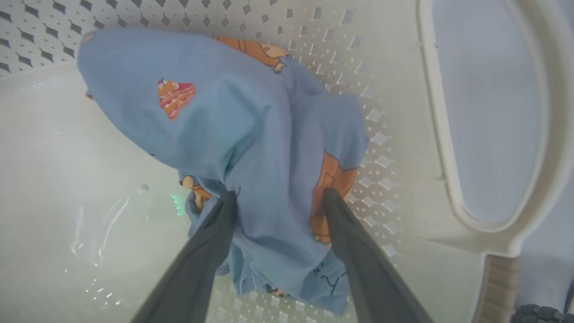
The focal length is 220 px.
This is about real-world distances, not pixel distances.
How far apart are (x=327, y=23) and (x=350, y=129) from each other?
0.06 m

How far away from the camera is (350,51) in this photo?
0.11 m

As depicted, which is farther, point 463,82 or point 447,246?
point 463,82

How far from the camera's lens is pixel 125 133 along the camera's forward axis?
0.346 ft

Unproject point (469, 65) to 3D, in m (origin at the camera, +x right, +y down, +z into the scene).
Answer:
(0.256, -0.126, 0.299)

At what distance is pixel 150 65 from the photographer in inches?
3.86

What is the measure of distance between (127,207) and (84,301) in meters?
0.07

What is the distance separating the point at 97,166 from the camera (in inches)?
5.60

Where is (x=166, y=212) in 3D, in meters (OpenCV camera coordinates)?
(-0.086, 0.041, 0.157)

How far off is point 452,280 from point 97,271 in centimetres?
20.8

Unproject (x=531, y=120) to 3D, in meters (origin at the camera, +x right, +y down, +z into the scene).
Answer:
(0.442, -0.063, 0.375)

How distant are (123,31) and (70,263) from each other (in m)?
0.15

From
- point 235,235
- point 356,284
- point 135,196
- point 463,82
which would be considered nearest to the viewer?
point 356,284

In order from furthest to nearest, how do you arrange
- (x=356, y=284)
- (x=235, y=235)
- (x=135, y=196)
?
(x=135, y=196), (x=235, y=235), (x=356, y=284)

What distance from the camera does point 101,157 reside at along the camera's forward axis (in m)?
0.14

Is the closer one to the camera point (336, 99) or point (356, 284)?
point (356, 284)

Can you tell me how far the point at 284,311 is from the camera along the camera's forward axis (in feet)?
0.44

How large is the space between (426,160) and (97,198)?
19.7 cm

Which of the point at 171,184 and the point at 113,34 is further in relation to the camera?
the point at 171,184

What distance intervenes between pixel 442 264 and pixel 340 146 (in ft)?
0.24

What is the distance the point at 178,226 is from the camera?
16.0 centimetres

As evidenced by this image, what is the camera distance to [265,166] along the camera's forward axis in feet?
0.27

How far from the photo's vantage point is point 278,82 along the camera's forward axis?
0.10 m
